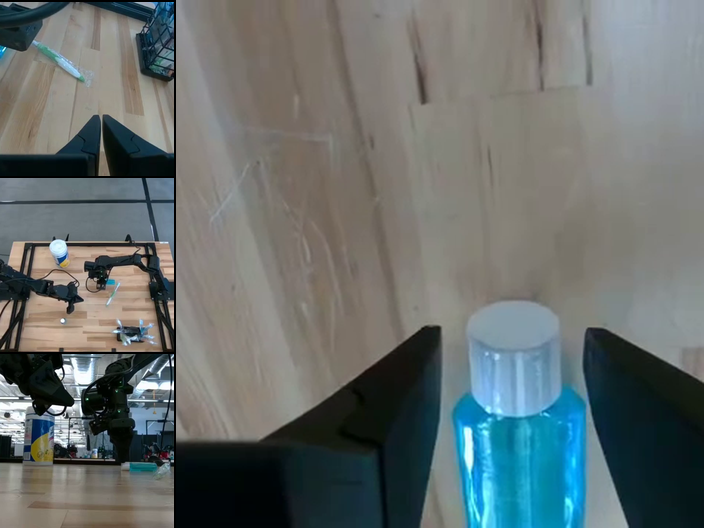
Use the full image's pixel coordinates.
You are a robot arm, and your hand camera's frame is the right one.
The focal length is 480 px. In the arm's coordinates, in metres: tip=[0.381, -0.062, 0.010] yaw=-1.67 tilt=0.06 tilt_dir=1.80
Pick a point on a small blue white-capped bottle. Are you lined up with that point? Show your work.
Small blue white-capped bottle: at (519, 439)
Spot straight below the gripper: (514, 347)
Offset right in the image ≈ 0.002 m
Offset up in the image ≈ -0.023 m
Image right, in the arm's axes = (cos(yaw), sin(yaw)) = (cos(-1.67), sin(-1.67)) = (-0.099, -0.995)
Image up, in the arm's axes = (-sin(yaw), cos(yaw)) = (0.995, -0.099)
Move = offset right × image right + offset up × image up = 0.002 × (-0.099, -0.995) + (-0.023) × (0.995, -0.099) = (-0.023, 0.000) m
New position = tip + move = (0.381, -0.062) + (-0.023, 0.000) = (0.358, -0.062) m
Length of the move = √((-0.023)² + 0.000²) = 0.023 m
Lined up (within 0.02 m)? 0.023 ≥ 0.02, so no
